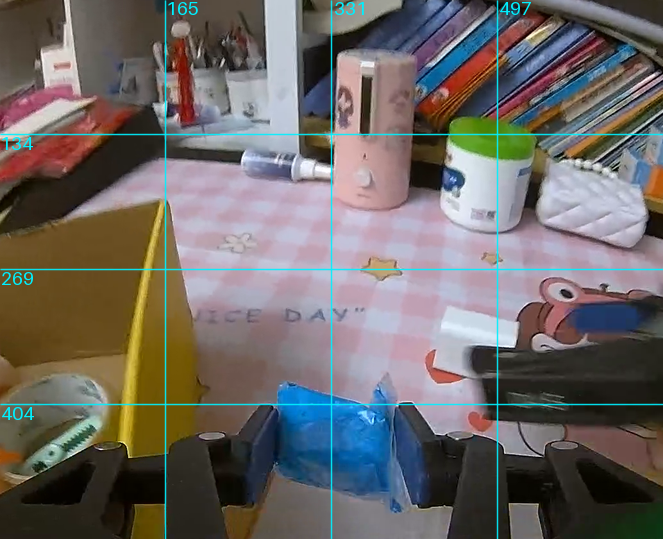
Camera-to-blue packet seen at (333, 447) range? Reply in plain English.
Seen from the camera, the blue packet seen at (333, 447) lies at a depth of 0.126 meters.
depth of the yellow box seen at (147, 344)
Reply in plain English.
The yellow box seen at (147, 344) has a depth from the camera of 0.182 meters.
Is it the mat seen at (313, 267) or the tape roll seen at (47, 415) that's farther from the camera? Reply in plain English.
Between the mat seen at (313, 267) and the tape roll seen at (47, 415), the object deeper in the scene is the mat.
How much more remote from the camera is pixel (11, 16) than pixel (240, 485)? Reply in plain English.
With pixel (240, 485) set to zero depth, pixel (11, 16) sits at 0.727 meters.
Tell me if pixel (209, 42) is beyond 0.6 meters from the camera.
yes
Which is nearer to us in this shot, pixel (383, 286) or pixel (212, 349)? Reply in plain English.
Checking pixel (383, 286) against pixel (212, 349), the one with less depth is pixel (212, 349).
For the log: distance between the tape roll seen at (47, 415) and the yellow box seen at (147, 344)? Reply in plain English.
Measured in 3D, the distance from the tape roll seen at (47, 415) to the yellow box seen at (147, 344) is 0.147 meters.
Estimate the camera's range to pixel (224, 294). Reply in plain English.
Seen from the camera, pixel (224, 294) lies at a depth of 0.392 meters.
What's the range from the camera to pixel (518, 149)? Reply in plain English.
The depth at pixel (518, 149) is 0.431 meters.
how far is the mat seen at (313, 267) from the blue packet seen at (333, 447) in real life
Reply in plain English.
The estimated distance from the mat seen at (313, 267) to the blue packet seen at (333, 447) is 0.303 meters.
